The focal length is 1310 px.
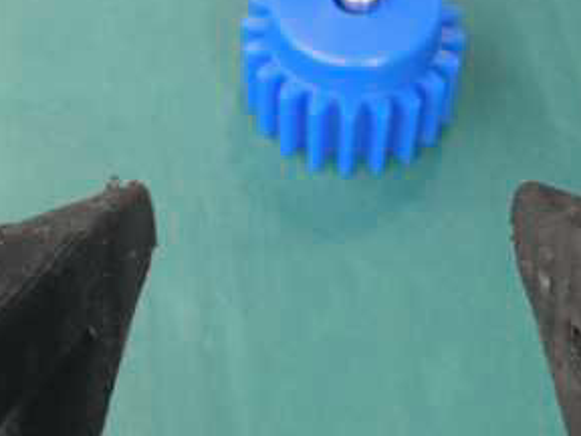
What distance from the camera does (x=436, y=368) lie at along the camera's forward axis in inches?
14.03

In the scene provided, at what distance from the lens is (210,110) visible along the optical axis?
0.400 metres

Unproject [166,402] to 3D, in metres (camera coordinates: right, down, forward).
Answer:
(-0.033, 0.049, 0.349)

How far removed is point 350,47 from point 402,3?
0.022 metres

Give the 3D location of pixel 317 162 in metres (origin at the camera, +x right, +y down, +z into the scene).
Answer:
(0.008, -0.016, 0.385)

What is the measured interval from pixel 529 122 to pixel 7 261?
0.303 m

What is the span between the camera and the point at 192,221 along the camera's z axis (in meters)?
0.379

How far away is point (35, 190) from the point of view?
38.3 centimetres

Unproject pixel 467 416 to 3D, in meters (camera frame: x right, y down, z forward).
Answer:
(0.047, 0.053, 0.349)

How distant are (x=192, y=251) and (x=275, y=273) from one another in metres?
0.024

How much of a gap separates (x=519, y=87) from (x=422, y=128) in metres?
0.042

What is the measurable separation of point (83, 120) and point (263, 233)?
2.64 inches

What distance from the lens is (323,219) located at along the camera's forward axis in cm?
38.0

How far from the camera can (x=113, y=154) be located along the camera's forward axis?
1.283 feet

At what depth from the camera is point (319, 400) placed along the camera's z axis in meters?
0.350

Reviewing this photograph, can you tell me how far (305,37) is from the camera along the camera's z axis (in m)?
0.359

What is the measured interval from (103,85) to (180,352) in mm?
94

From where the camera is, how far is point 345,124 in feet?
1.205
